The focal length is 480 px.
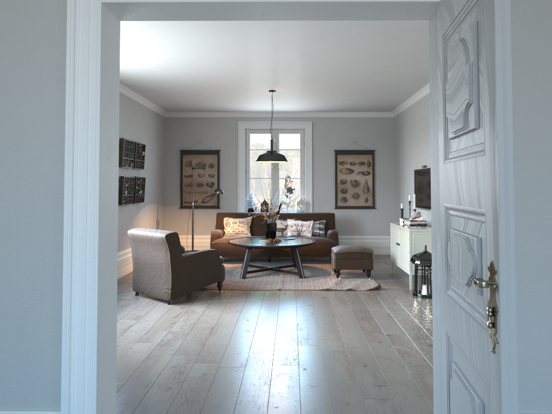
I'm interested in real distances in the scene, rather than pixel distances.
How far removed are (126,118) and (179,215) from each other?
2.68 meters

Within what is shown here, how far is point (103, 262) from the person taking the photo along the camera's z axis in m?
2.08

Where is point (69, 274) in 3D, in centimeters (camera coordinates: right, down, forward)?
(-86, 30, 200)

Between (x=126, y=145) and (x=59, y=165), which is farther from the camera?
(x=126, y=145)

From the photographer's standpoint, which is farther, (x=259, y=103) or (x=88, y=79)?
(x=259, y=103)

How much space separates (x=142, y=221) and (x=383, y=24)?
5294mm

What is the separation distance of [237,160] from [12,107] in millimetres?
7223

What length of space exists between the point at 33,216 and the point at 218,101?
20.3ft

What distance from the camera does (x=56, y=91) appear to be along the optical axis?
2.02 m

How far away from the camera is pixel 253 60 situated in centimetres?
536

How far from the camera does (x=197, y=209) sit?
30.5 ft

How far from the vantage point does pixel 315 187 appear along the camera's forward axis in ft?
30.2

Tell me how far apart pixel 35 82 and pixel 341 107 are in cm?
692

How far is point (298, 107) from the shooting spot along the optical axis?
337 inches

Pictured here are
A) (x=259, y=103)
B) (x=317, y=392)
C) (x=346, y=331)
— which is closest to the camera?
(x=317, y=392)

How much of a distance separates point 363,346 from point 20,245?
9.15ft

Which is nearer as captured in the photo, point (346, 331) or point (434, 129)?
point (434, 129)

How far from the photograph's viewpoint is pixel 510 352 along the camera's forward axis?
49.9 inches

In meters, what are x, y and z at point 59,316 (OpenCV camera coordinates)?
(-0.92, 0.48, 2.04)

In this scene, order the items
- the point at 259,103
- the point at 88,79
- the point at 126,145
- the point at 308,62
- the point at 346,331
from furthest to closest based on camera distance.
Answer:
the point at 259,103, the point at 126,145, the point at 308,62, the point at 346,331, the point at 88,79

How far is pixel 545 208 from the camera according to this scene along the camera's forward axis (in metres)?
1.98

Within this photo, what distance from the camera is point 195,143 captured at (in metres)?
9.25

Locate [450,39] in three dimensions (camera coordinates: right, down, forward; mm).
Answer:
(668, -629, 1825)
